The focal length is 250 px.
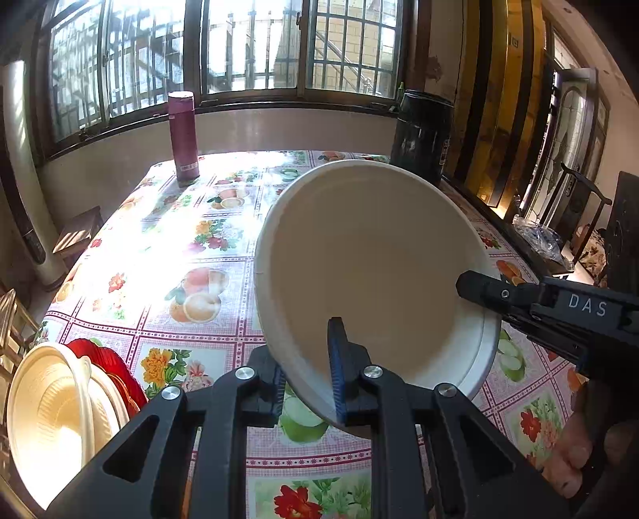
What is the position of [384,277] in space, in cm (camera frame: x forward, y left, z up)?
(16.1, -5.2, -1.1)

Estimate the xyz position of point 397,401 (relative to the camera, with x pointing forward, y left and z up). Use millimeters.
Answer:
(62, -27, -42)

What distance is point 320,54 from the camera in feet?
3.572

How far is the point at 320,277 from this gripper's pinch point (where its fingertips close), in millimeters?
30

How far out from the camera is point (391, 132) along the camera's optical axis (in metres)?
1.242

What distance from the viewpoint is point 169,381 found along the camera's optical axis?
18.7cm

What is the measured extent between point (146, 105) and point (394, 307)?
1679 mm

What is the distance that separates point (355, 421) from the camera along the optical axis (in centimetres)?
6.6

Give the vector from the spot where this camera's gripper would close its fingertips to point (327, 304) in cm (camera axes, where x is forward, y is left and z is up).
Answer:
(1.4, -1.2, 0.9)

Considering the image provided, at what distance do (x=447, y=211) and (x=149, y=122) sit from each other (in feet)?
4.924

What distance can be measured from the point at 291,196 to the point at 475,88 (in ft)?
5.280

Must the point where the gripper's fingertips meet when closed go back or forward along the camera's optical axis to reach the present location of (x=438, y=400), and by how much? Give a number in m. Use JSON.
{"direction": "back", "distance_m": 0.069}

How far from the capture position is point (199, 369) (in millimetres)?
202

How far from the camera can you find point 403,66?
3.405 feet

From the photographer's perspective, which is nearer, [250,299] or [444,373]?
[444,373]

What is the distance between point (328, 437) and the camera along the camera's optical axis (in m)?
0.161

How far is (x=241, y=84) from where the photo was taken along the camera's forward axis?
110.2 cm

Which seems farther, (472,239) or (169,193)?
(169,193)

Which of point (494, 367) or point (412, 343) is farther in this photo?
point (494, 367)

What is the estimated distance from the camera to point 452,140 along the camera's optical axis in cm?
119.0

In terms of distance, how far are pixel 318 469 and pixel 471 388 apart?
0.421 ft

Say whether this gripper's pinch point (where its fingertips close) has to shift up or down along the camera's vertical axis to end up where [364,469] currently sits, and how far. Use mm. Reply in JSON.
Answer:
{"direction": "down", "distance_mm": 128}

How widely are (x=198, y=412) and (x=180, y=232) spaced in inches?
14.35

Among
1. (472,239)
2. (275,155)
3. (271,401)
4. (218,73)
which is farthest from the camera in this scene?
(218,73)

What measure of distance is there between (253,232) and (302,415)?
0.271 meters

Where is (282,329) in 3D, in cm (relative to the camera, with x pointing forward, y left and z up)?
(9.0, 0.9, -2.5)

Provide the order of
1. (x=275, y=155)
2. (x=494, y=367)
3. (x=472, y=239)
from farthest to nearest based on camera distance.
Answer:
(x=275, y=155) > (x=494, y=367) > (x=472, y=239)
